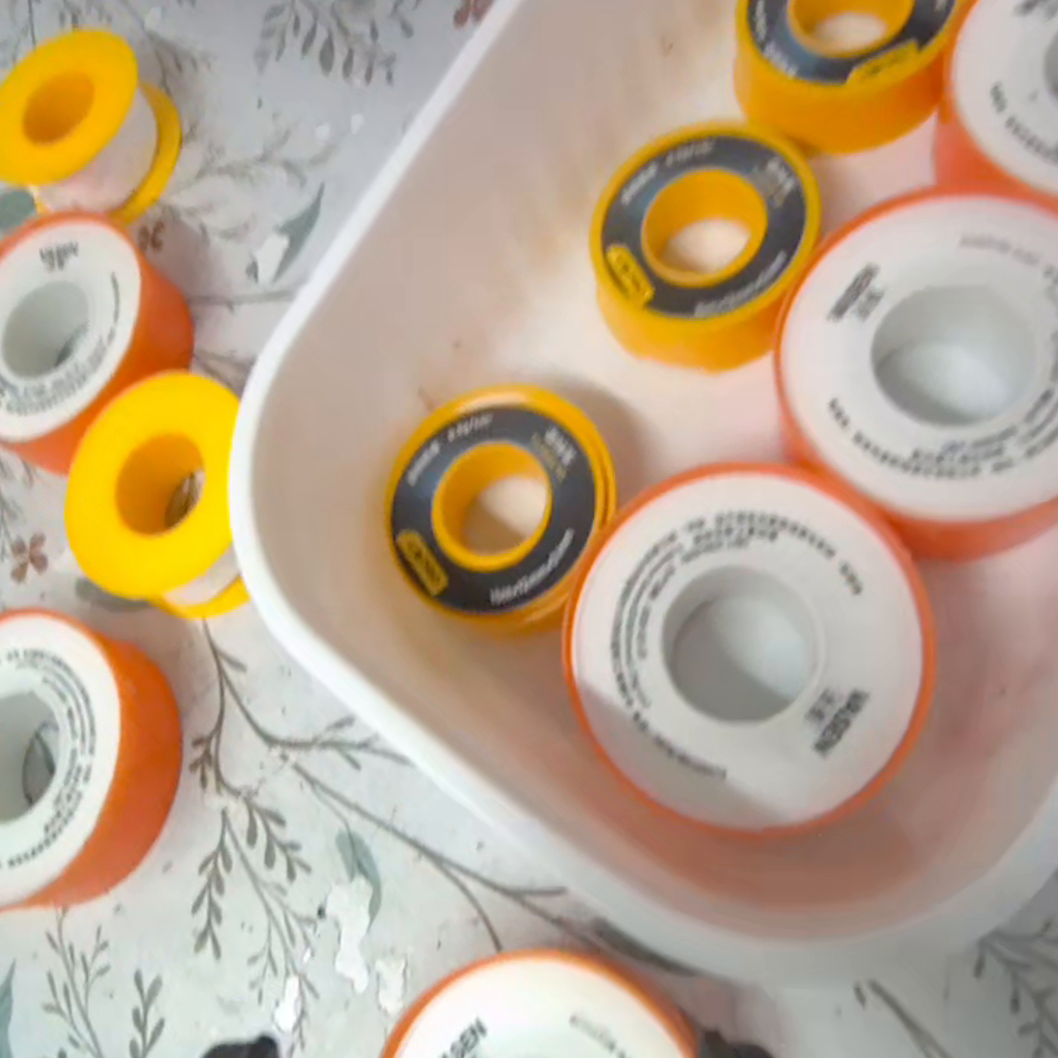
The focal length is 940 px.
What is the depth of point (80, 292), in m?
0.281
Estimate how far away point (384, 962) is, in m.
0.220
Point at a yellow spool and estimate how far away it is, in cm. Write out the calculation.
Location: (152, 458)
Edges: (146, 379), (159, 604)
Size in the image = √((159 - 146)² + (604 - 379)²) = 225 px
Actual size ≈ 6.0 cm
Distance = focal length · actual size / size in the image = 940 · 6.0 / 225 = 25.1 cm
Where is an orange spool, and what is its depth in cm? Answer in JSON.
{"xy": [67, 318], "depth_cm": 28.5}
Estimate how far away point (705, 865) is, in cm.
18.1
